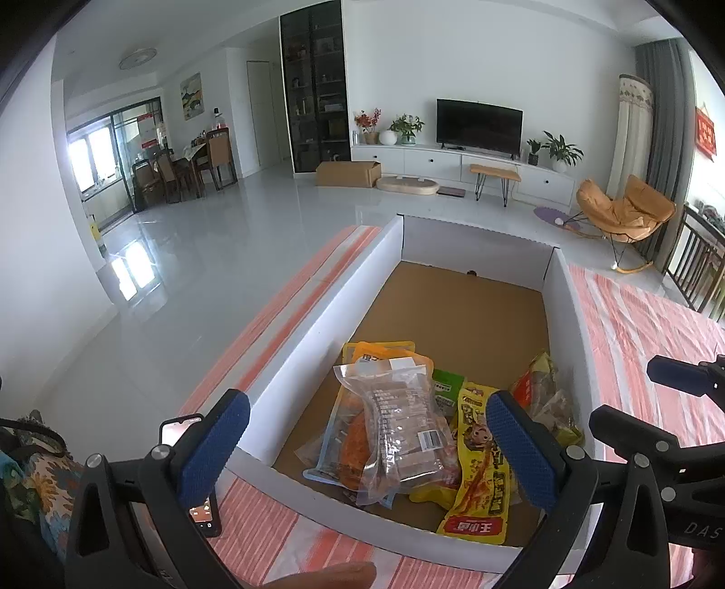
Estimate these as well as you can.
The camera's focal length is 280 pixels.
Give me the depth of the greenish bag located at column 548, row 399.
20.1 cm
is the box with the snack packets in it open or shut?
it's open at the top.
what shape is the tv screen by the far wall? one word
rectangular
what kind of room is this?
a living room
